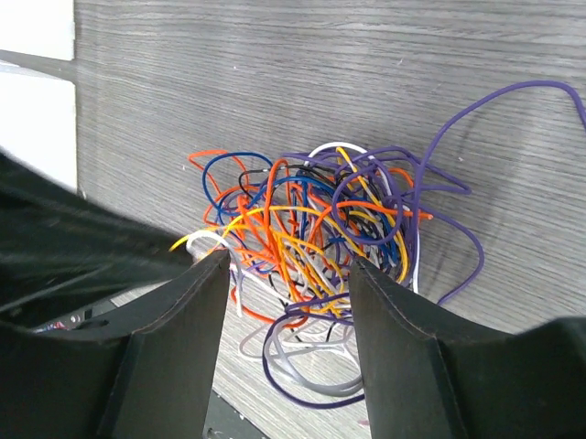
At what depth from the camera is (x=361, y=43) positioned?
174 mm

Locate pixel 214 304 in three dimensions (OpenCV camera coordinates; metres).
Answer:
(-0.028, 0.029, 0.124)

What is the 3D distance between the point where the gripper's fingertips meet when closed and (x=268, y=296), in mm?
99

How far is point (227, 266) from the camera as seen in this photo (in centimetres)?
14.8

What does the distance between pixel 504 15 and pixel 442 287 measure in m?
0.119

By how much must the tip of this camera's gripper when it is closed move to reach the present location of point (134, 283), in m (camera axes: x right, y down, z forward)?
(-0.071, 0.011, 0.014)

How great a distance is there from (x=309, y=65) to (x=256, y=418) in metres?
0.251

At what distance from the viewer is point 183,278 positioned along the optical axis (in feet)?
0.366

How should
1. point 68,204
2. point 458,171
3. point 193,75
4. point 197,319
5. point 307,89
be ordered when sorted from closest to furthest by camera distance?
point 197,319 < point 68,204 < point 458,171 < point 307,89 < point 193,75

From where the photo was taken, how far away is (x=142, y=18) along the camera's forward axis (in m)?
0.265

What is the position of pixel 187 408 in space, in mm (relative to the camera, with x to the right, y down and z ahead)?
(-29, 51, 95)

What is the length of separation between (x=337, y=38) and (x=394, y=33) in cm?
3.0

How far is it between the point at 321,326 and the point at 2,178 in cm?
17.2

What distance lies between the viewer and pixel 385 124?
0.175 meters

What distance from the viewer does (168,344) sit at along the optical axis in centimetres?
8.1

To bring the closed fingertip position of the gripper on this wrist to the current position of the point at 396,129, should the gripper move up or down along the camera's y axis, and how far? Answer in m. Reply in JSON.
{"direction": "up", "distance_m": 0.061}

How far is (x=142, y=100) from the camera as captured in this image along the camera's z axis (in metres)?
0.283

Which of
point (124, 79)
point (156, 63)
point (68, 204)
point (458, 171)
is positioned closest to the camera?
point (68, 204)

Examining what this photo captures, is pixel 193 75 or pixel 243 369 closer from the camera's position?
pixel 193 75

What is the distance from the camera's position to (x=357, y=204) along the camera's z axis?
0.149m

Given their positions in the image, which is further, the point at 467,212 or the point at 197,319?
the point at 467,212

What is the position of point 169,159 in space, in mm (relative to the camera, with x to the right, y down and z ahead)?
(-96, -46, 276)

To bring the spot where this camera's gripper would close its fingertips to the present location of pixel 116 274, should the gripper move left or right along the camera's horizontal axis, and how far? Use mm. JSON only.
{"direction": "left", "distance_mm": 73}

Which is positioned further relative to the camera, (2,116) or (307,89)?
(2,116)

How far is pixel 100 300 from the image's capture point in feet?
0.531

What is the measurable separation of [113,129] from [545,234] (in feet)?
1.065

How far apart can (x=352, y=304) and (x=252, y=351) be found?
145 mm
